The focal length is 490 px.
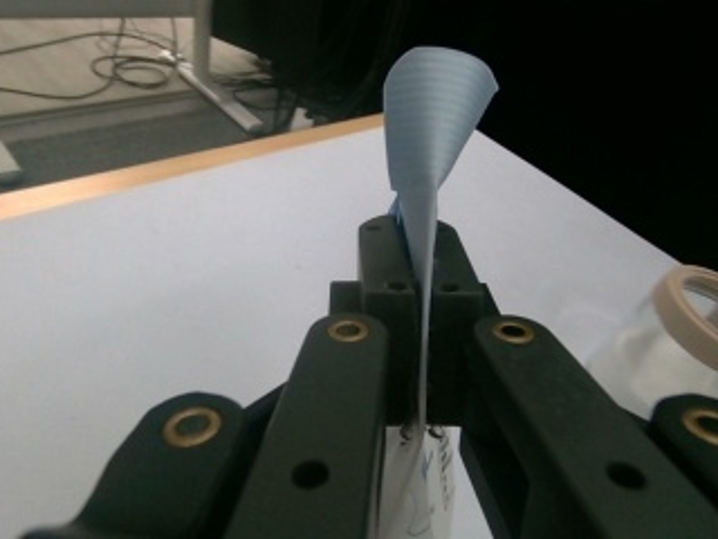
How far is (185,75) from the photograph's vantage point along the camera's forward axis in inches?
73.81

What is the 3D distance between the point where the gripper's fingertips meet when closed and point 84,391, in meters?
0.21

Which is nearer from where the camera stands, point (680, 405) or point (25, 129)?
point (680, 405)

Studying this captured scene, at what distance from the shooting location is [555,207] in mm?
516

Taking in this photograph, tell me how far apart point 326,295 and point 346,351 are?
26.6cm

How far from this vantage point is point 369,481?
0.05m

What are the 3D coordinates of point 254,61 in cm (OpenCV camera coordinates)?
(-46.0, -91.7, 215.4)

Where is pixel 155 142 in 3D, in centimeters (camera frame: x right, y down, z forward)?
(-64.0, -40.0, 154.6)

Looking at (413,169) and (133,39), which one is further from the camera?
(133,39)

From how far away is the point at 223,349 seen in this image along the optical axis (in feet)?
0.94

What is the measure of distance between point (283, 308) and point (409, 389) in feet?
0.78

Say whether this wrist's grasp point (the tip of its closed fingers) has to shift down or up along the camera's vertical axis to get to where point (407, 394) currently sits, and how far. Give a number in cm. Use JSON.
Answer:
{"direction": "down", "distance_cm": 2.7}

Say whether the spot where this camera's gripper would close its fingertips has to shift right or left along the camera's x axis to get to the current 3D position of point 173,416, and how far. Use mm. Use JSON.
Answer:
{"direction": "left", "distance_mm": 31}

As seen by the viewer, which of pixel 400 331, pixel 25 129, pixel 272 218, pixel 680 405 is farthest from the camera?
pixel 25 129

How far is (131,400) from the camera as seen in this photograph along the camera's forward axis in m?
0.25

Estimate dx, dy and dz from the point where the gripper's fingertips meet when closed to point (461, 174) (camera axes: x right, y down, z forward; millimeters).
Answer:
(102, -97, 410)

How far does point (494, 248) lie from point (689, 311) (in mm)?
181

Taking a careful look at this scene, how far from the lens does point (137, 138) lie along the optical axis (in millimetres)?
1539

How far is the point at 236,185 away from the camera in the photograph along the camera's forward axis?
0.40 metres

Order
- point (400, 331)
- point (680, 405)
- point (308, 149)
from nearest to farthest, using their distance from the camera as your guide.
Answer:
point (680, 405)
point (400, 331)
point (308, 149)

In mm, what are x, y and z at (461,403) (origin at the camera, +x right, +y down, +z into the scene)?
(18, 24, 87)

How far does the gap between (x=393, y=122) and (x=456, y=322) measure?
0.04m

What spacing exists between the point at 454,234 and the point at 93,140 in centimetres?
163.1

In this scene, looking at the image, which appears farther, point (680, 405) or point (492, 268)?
point (492, 268)

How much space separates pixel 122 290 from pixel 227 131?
5.005 ft

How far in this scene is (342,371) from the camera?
0.225 feet

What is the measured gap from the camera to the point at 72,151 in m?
1.41
